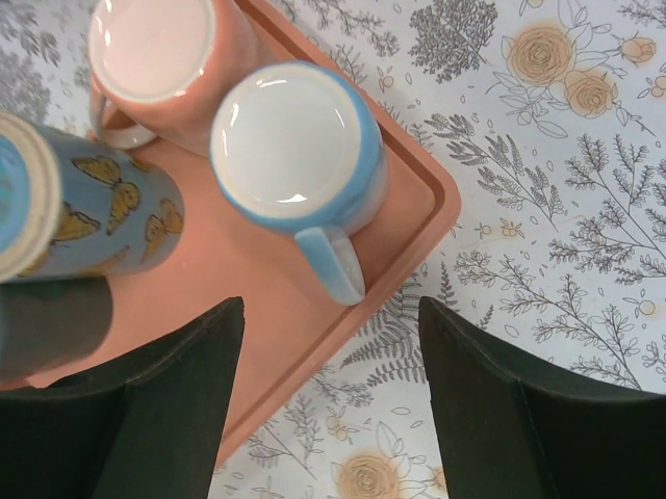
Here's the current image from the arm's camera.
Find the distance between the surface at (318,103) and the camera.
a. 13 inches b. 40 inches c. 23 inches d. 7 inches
d
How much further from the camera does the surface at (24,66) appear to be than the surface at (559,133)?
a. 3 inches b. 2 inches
a
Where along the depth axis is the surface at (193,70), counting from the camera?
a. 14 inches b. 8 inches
b
